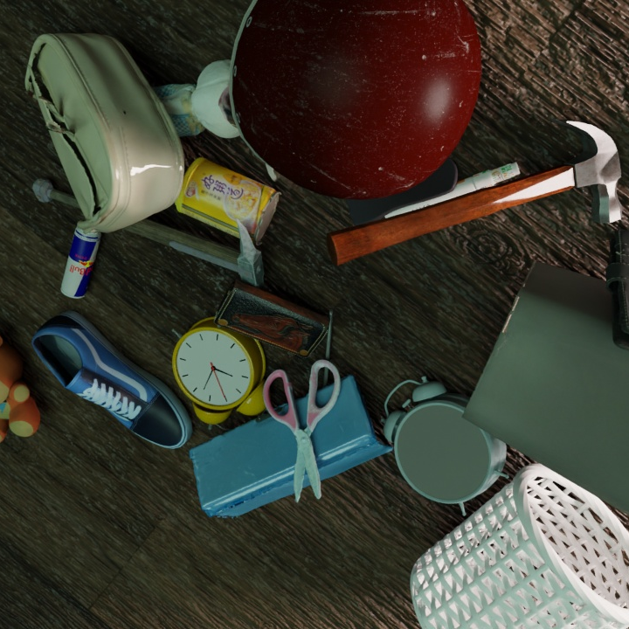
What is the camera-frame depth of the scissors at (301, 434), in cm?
92.2
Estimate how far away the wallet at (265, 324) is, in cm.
93.7
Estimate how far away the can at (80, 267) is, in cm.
101.4
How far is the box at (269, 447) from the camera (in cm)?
99.0
